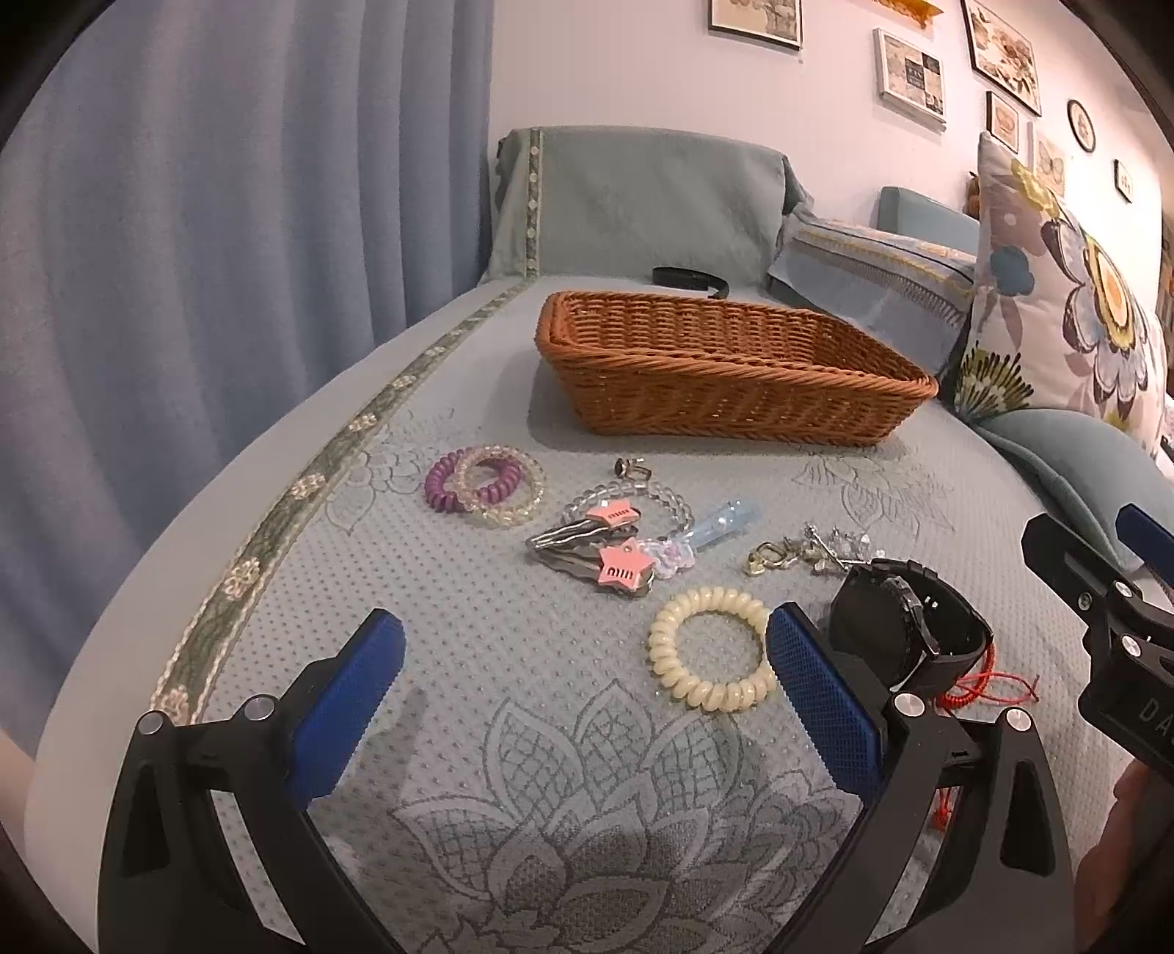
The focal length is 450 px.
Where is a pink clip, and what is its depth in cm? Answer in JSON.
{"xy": [625, 561], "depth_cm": 18.1}
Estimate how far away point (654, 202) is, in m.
1.00
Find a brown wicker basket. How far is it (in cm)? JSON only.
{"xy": [637, 362], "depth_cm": 23.0}
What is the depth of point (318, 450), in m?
0.29
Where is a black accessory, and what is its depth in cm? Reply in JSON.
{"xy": [915, 630], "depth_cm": 11.8}
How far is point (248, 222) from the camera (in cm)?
31.8
